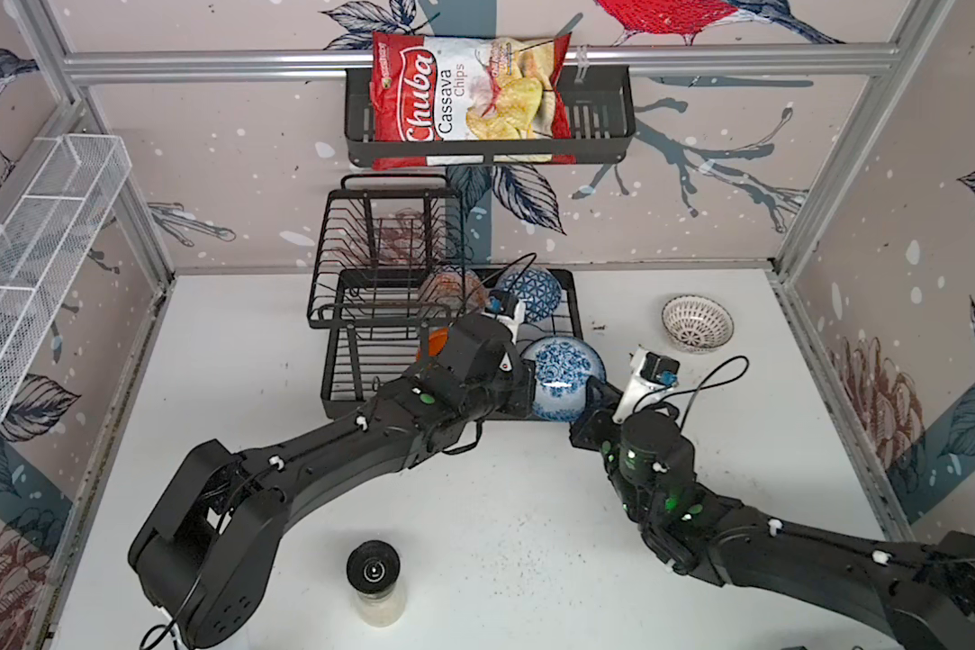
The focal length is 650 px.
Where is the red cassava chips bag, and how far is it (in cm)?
(507, 117), 90.6 cm
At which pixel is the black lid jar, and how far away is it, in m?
(373, 566), 0.761 m
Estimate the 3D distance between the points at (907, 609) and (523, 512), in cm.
53.1
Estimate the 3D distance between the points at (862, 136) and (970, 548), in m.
0.797
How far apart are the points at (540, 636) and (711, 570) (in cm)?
29.3
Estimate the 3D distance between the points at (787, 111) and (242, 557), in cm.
105.2
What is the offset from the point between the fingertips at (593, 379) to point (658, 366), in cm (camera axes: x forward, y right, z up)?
-13.4, 4.1, 2.5
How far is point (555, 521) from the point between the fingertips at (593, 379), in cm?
21.7
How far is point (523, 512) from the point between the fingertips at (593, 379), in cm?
22.3
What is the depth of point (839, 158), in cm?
108.9
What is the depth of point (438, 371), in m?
0.691
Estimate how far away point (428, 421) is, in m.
0.628
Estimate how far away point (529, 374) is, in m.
0.768
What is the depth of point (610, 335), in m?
1.147
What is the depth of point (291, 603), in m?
0.856
